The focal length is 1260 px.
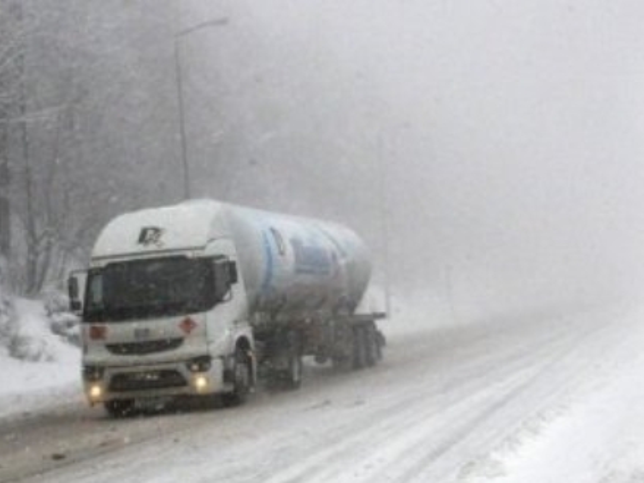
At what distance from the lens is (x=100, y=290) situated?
1921 cm

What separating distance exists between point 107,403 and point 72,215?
70.5 ft

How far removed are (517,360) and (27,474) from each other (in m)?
14.5

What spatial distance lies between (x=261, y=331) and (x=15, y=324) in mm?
11673

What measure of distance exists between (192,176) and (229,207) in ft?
103

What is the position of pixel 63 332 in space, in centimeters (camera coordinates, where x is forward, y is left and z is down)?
(3339, 676, 240)

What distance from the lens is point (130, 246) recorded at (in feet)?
63.7

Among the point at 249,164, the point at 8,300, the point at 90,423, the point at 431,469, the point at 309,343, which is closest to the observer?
the point at 431,469

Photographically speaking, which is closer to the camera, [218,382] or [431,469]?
[431,469]

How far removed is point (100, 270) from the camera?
19.3 m

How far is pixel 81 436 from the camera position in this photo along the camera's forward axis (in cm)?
1589

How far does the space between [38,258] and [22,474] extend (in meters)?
24.9

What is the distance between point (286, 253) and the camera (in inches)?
891

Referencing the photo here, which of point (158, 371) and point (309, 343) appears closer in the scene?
point (158, 371)

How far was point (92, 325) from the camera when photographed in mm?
19028

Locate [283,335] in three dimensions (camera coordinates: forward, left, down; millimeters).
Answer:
(22223, 680, 1658)

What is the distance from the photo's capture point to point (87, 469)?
40.5 feet

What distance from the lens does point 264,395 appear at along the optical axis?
21.1 metres

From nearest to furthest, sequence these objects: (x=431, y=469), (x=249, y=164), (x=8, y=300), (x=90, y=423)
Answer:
(x=431, y=469) → (x=90, y=423) → (x=8, y=300) → (x=249, y=164)

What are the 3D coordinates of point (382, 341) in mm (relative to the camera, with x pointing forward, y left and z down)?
(28935, -1393, 2300)

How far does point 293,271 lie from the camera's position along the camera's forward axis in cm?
2290

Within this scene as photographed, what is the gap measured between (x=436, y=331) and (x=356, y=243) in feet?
54.8

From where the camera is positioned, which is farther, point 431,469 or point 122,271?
point 122,271
